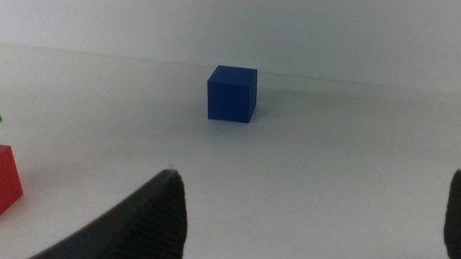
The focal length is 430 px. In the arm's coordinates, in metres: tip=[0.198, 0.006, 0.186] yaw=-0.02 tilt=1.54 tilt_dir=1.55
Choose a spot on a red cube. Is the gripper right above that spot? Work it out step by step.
Red cube: at (6, 188)
Where the gripper would land: below the picture
Gap right in the picture ≈ -0.235 m
Gap up in the picture ≈ 0.196 m
Picture right, in the arm's axes = (cos(yaw), sin(yaw)) = (cos(-0.02), sin(-0.02)) = (1.000, -0.020)
Picture up, in the arm's axes = (-sin(yaw), cos(yaw)) = (0.020, 1.000)
Move = gap right × picture right + gap up × picture up = -0.235 × (1.000, -0.020) + 0.196 × (0.020, 1.000) = (-0.231, 0.201) m
Goal = tip + move = (0.198, 0.006) + (-0.231, 0.201) = (-0.033, 0.207) m
Length of the move = √((-0.231)² + 0.201²) = 0.306 m
Lined up (within 0.02 m)? 0.306 ≥ 0.02, so no
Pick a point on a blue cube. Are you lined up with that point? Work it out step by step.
Blue cube: at (231, 82)
Where the gripper would land: below the picture
Gap right in the picture ≈ -0.074 m
Gap up in the picture ≈ 0.368 m
Picture right, in the arm's axes = (cos(yaw), sin(yaw)) = (cos(-0.02), sin(-0.02)) = (1.000, -0.020)
Picture up, in the arm's axes = (-sin(yaw), cos(yaw)) = (0.020, 1.000)
Move = gap right × picture right + gap up × picture up = -0.074 × (1.000, -0.020) + 0.368 × (0.020, 1.000) = (-0.067, 0.369) m
Goal = tip + move = (0.198, 0.006) + (-0.067, 0.369) = (0.131, 0.375) m
Length of the move = √((-0.067)² + 0.369²) = 0.375 m
Lined up (within 0.02 m)? 0.375 ≥ 0.02, so no
